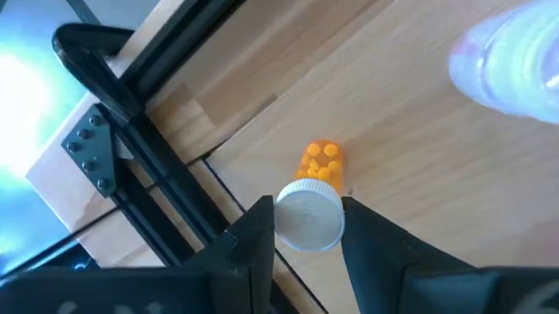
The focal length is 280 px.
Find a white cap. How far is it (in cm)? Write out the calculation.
Location: (309, 218)
Edges: (309, 179), (309, 250)
Size in the image = 250 - 179 = 71 px
True size ~ 2.6 cm
Distance = focal length * true size / size in the image = 280 * 2.6 / 71 = 10.3 cm
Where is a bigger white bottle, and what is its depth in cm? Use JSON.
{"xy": [503, 64], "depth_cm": 7.4}
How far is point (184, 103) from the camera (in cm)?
21.8
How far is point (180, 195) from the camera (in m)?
0.228
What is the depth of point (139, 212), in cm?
25.6
